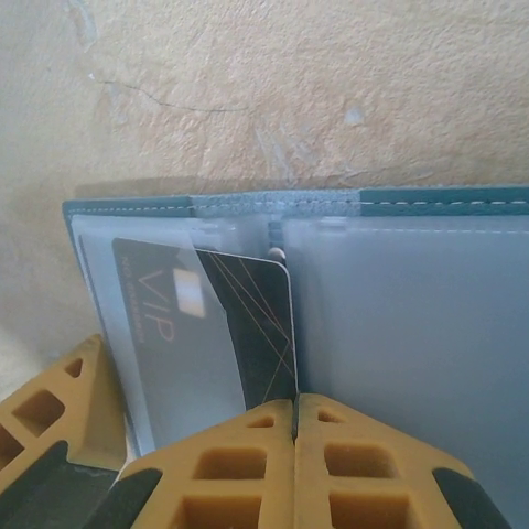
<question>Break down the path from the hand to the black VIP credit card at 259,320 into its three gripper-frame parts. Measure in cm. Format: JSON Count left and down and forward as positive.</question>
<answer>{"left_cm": 1, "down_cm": -2, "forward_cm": 1}</answer>
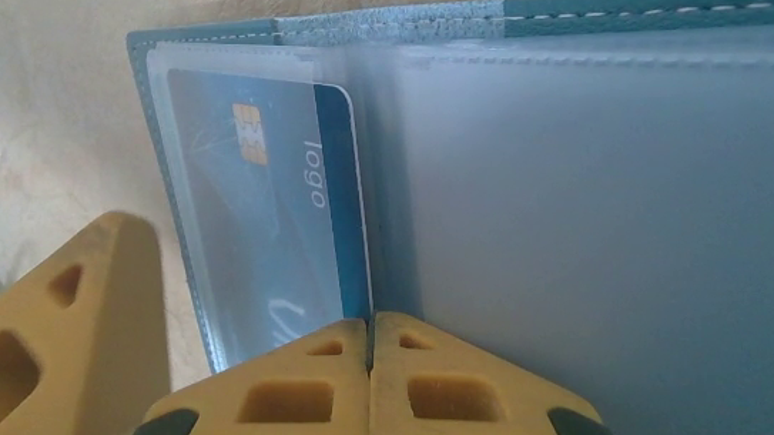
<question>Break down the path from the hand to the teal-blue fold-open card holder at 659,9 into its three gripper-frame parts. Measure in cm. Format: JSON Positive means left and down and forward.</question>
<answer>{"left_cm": -3, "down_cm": -6, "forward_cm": -1}</answer>
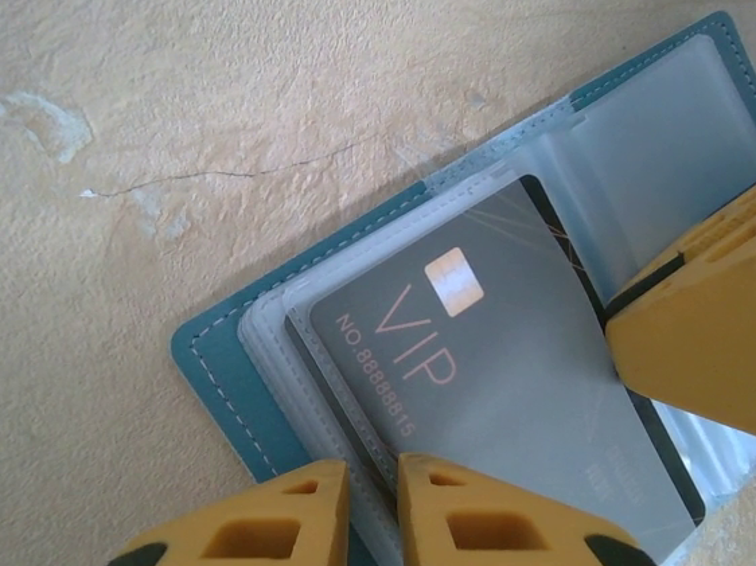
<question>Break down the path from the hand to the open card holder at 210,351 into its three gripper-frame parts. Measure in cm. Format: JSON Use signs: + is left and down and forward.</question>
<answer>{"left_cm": 3, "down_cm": -2, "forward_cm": 1}</answer>
